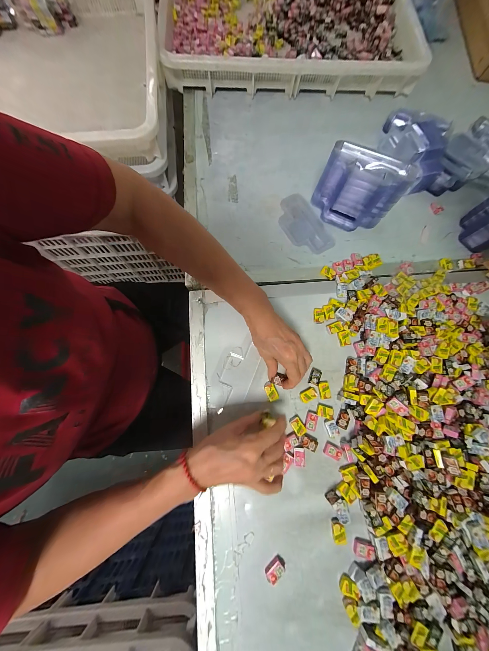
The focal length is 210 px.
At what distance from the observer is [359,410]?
12.85 inches

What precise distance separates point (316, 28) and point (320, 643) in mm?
1245

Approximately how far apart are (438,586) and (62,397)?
1.766ft

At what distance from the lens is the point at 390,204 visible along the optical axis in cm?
36.7

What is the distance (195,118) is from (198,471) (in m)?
0.710

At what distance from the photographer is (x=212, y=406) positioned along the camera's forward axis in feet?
1.113

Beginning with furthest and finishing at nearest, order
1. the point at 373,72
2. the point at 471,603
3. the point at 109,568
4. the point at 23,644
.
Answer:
the point at 109,568 → the point at 373,72 → the point at 23,644 → the point at 471,603

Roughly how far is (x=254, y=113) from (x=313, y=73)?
0.491ft

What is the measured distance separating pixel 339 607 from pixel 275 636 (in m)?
0.096

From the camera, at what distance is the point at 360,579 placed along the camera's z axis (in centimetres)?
28.3

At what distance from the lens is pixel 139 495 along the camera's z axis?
231mm

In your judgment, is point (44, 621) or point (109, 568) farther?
point (109, 568)

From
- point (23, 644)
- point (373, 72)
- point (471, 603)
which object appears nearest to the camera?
point (471, 603)

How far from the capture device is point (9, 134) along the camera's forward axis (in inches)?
5.93

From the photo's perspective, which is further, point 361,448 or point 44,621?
point 44,621

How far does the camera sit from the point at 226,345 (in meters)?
0.365

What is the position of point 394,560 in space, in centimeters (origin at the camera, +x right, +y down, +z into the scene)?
(21.5, 33.8, 29.7)

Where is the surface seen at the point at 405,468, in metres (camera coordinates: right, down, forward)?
(0.235, 0.209, 0.301)

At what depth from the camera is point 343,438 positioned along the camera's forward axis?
1.105 ft

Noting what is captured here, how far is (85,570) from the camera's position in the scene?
221mm

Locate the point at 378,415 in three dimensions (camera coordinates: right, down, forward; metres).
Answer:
(0.206, 0.139, 0.318)

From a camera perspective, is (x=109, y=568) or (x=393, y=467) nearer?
(x=393, y=467)

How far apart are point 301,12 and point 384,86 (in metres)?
0.311
